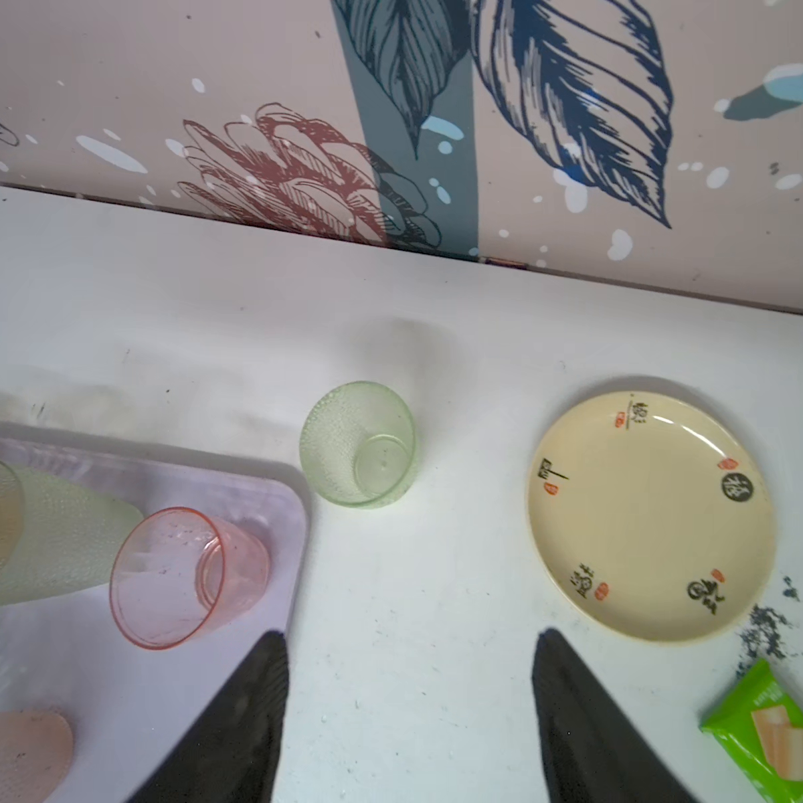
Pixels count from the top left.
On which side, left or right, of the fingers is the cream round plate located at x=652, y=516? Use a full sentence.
The side of the gripper that the cream round plate located at x=652, y=516 is on is the right.

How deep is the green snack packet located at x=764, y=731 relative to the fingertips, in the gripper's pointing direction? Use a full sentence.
The axial distance from the jaws to the green snack packet located at x=764, y=731 is 80 millimetres.

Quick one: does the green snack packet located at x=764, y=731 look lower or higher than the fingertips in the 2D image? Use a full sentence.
In the 2D image, the green snack packet located at x=764, y=731 appears lower than the fingertips.

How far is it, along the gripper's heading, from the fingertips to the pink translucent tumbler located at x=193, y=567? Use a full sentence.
Only counting the approach direction, the pink translucent tumbler located at x=193, y=567 is forward of the fingertip plane by 181 millimetres.

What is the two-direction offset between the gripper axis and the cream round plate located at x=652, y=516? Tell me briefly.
It's 165 millimetres right and 119 millimetres down.

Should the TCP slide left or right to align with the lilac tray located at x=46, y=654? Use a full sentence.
With respect to the fingers, the lilac tray located at x=46, y=654 is located on the left.

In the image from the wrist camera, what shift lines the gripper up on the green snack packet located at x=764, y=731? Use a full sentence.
Along its own axes, the gripper should go toward the green snack packet located at x=764, y=731 by 197 millimetres right and 182 millimetres down.

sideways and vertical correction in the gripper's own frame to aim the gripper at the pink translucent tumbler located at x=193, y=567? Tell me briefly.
Move 157 millimetres left and 167 millimetres down.

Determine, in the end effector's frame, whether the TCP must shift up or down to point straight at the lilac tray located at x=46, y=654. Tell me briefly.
It's down.

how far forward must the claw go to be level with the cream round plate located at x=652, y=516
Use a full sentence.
For the fingertips to be even with the cream round plate located at x=652, y=516, the arm must advance 174 millimetres.

